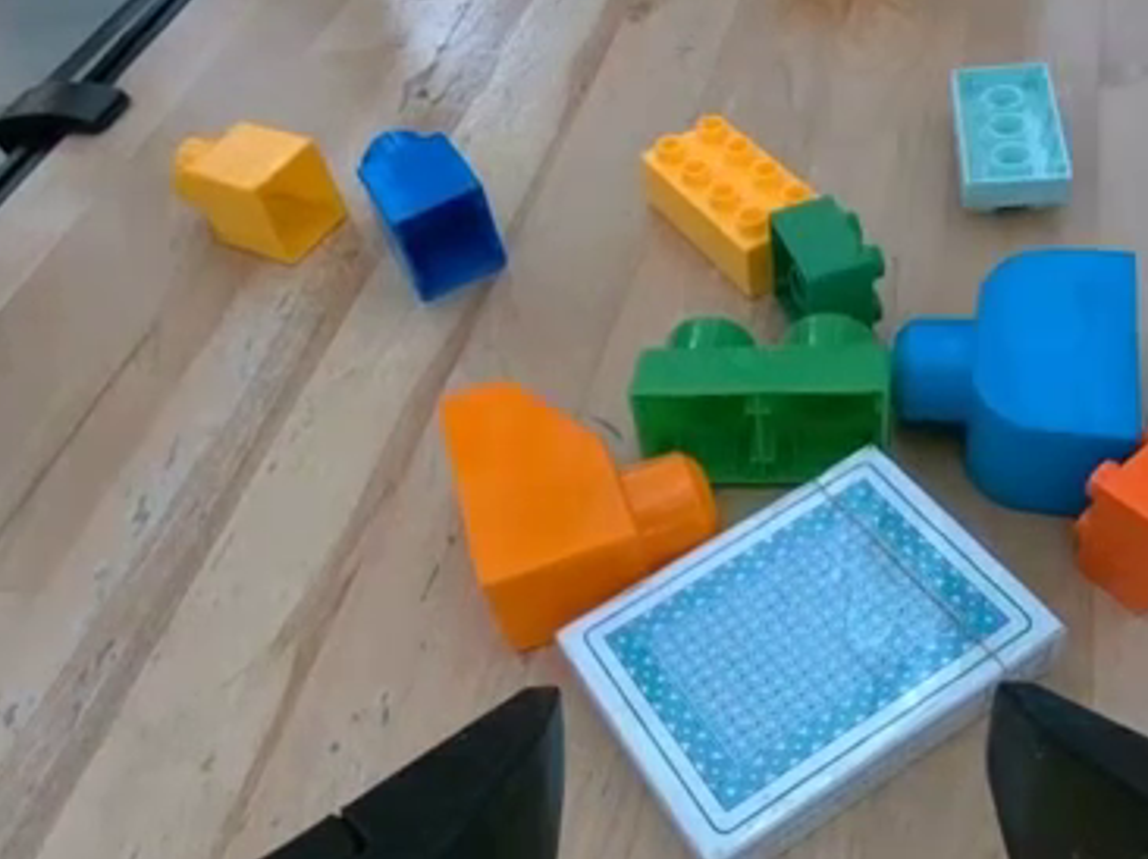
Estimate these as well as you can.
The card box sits 219 mm from the camera.
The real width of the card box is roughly 91 mm.
